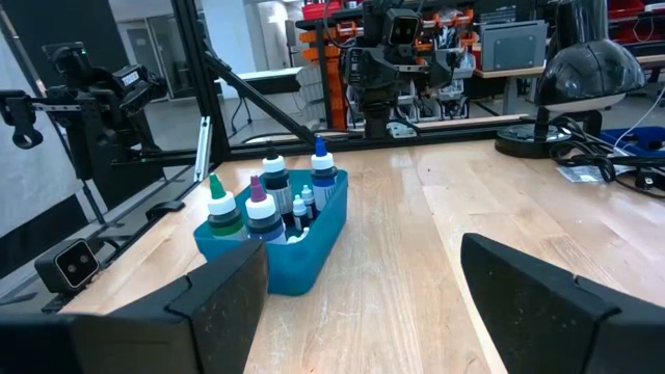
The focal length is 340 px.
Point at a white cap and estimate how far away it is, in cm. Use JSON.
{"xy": [262, 209], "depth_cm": 32.6}
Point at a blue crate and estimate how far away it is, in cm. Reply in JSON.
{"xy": [296, 259], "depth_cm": 31.9}
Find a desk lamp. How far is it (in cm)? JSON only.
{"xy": [592, 73], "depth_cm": 44.6}
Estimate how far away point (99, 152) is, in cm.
66.1
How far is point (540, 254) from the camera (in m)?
0.358
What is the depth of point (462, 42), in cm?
215.0
